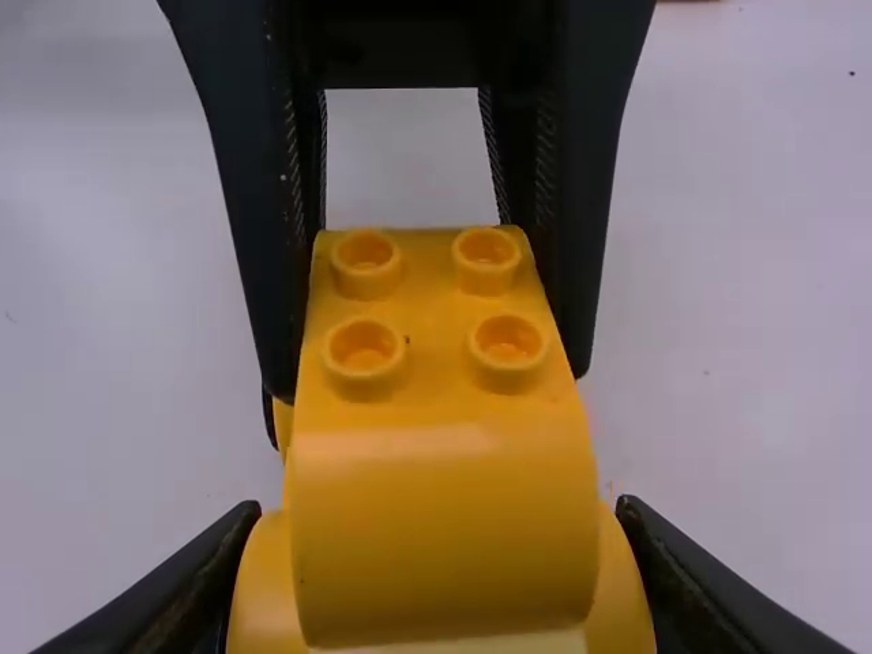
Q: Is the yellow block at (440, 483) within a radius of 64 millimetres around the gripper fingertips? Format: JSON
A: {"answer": true}
